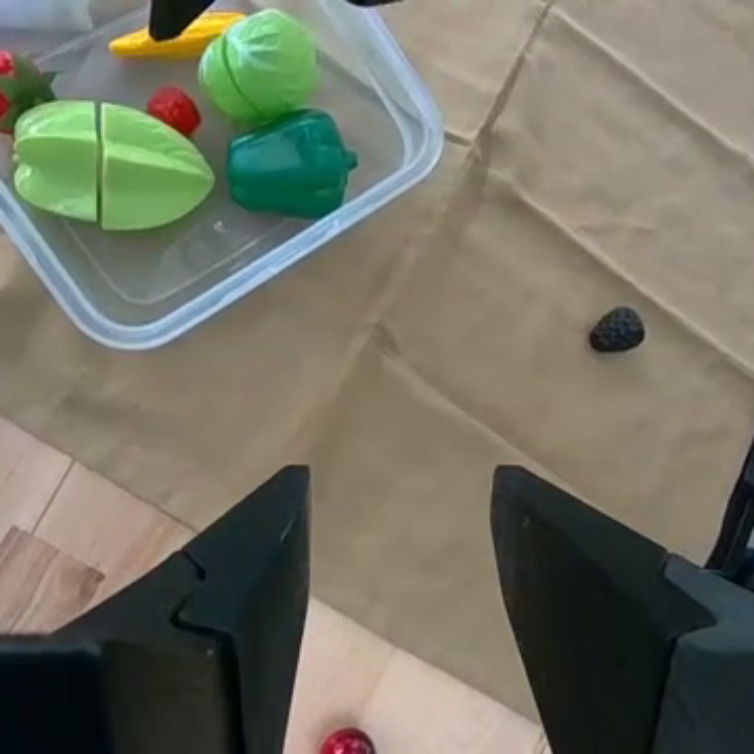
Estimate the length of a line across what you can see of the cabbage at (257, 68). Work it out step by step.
Actual span: about 5.3 cm
Edges: (204, 91), (314, 44)
Span in pixels = sqrt((314 - 204)^2 + (91 - 44)^2) = 120 px
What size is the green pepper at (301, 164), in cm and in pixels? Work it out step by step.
Actual span: about 5.8 cm
Edges: (227, 164), (357, 164)
Span in pixels = 357 - 227 = 130 px
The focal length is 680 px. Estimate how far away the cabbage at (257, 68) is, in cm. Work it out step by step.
Depth = focal length * actual span / span in pixels = 680 * 5.3 / 120 = 30.0 cm
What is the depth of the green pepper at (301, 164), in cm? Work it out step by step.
Depth = focal length * actual span / span in pixels = 680 * 5.8 / 130 = 30.3 cm
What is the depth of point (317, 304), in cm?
32.5
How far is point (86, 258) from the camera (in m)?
0.299
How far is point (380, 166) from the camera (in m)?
0.340
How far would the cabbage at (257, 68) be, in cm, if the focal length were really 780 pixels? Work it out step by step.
Depth = focal length * actual span / span in pixels = 780 * 5.3 / 120 = 34.5 cm
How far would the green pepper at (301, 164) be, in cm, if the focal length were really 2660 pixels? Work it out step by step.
Depth = focal length * actual span / span in pixels = 2660 * 5.8 / 130 = 118.7 cm
